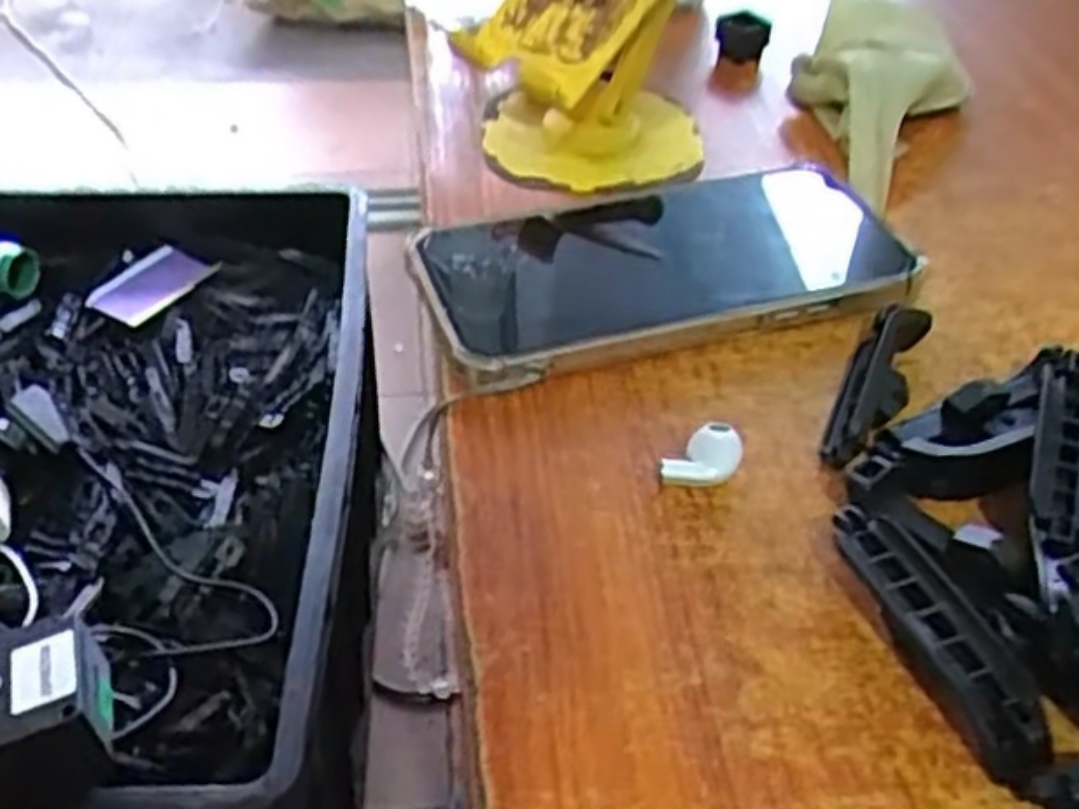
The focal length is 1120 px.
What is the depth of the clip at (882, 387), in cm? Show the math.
Edge pixels: (903, 305), (841, 469)
Physical size: about 5.4 cm
Size in the image = sqrt((903 - 841)^2 + (469 - 305)^2) = 175 px
Depth = focal length * physical size / size in the image = 1120 * 5.4 / 175 = 34.6 cm
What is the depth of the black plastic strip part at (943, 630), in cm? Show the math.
Edge pixels: (846, 505), (1043, 772)
Physical size: about 8.1 cm
Size in the image = sqrt((1043 - 846)^2 + (772 - 505)^2) = 332 px
Depth = focal length * physical size / size in the image = 1120 * 8.1 / 332 = 27.3 cm
